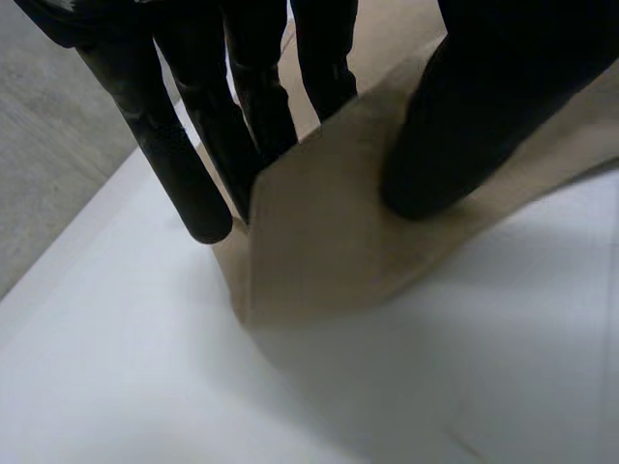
The camera's distance to the spot at (60, 212) comes out to 47.6 centimetres.
The range from the camera to the spot at (99, 329) is 21.7 centimetres.
The spot at (254, 448) sits 10.7 centimetres from the camera.
Looking at the spot at (233, 405) and the spot at (72, 122), what sits nearer the lens is the spot at (233, 405).
Of the pair the spot at (537, 258) and the spot at (151, 402), the one farther out is the spot at (151, 402).
